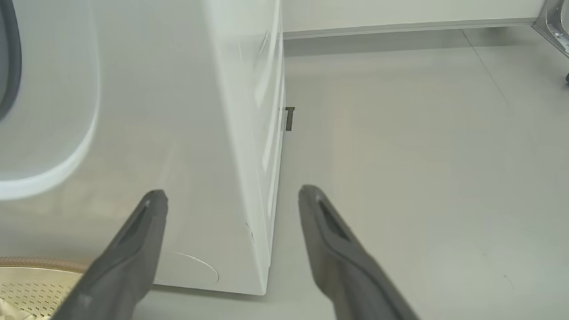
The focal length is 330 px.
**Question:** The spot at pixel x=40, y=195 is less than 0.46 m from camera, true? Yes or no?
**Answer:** Yes.

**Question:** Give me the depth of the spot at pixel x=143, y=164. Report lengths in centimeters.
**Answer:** 25.3 cm.

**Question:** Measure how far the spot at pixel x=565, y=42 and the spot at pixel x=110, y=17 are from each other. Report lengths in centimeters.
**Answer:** 92.6 cm.

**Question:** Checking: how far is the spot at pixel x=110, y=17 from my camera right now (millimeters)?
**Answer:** 166 mm.

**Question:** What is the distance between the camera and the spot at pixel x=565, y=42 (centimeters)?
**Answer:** 76.9 cm.

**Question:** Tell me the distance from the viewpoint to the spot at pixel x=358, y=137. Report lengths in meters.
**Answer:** 0.677 m.

